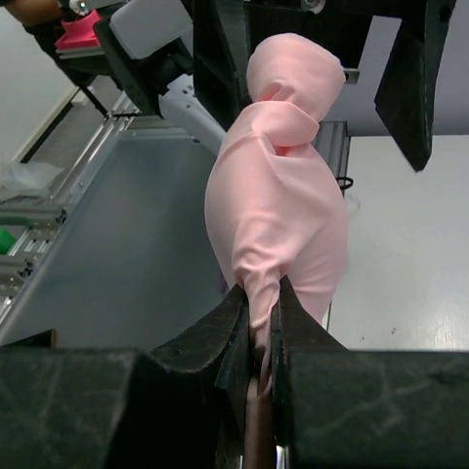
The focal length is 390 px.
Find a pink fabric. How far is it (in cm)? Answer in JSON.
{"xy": [275, 210], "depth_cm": 12.5}
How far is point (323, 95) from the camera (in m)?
0.143
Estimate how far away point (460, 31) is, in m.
0.592
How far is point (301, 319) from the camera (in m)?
0.096
